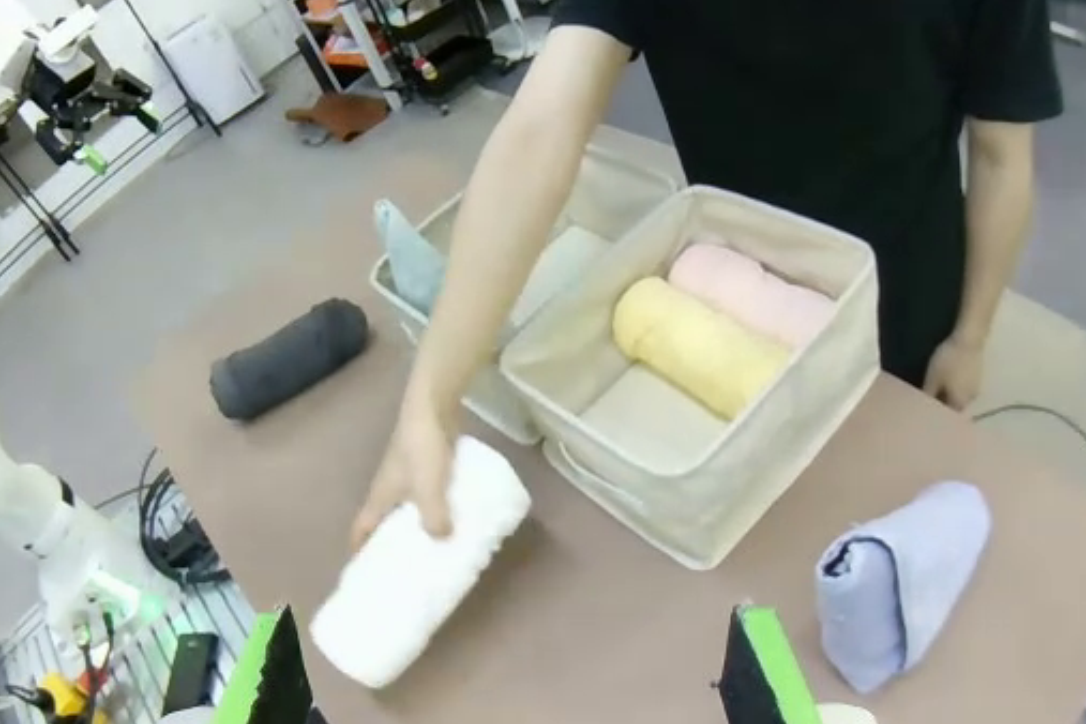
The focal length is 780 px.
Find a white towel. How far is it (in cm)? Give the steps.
Pixel: (408, 579)
Edge pixels: (339, 666), (502, 457)
Size in the image = √((502 - 339)² + (666 - 457)²) = 265 px
True size ≈ 22.1 cm
Distance = focal length × true size / size in the image = 780 × 22.1 / 265 = 65.0 cm
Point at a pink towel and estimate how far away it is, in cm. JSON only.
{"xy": [733, 281], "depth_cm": 70.8}
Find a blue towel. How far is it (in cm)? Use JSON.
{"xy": [890, 581], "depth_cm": 43.4}
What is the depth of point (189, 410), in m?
1.010
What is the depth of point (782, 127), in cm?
65.8
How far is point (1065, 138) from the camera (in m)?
1.906
